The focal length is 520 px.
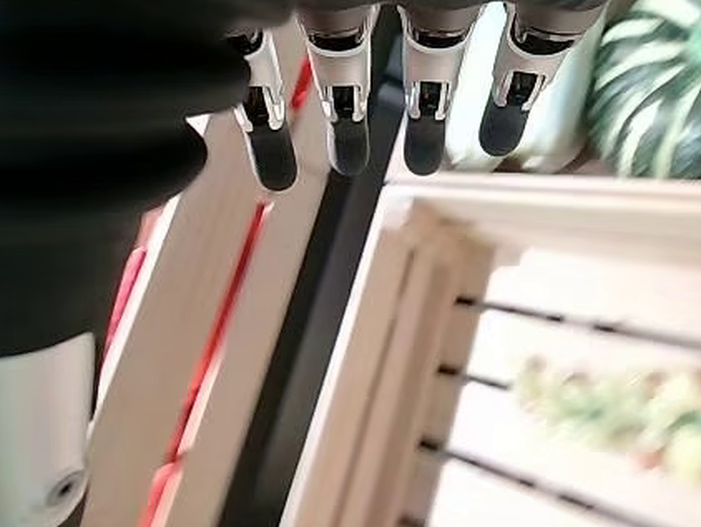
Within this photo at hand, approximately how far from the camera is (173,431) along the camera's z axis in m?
0.395

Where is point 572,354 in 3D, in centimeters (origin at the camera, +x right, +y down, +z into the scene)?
(19.8, 8.3, 45.8)

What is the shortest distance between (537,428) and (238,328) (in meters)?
0.273

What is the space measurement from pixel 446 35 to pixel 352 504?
0.440m

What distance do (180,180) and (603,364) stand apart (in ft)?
1.494

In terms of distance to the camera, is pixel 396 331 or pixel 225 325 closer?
pixel 225 325

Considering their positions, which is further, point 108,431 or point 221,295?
point 221,295

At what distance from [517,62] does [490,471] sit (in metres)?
0.410

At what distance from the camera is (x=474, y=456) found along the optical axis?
1.559 ft

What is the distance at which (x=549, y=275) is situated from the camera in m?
0.492

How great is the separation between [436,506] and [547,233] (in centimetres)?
27.1

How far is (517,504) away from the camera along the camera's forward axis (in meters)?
0.441

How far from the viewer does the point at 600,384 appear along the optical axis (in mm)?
425

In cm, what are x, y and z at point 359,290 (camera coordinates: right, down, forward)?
(0.7, 2.3, 43.8)

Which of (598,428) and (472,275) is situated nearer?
(598,428)

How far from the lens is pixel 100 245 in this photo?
6.0cm

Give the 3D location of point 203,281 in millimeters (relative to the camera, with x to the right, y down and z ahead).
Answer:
(-110, 15, 404)

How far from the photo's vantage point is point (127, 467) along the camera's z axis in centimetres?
37.5

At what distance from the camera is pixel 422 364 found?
1.714 ft

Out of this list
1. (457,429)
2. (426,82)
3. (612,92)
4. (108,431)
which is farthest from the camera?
(457,429)

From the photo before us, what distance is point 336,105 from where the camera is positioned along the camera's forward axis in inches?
6.30

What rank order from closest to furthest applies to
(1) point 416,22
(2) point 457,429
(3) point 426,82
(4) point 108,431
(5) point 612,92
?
(1) point 416,22 → (3) point 426,82 → (4) point 108,431 → (5) point 612,92 → (2) point 457,429

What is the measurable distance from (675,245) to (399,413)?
0.284 meters
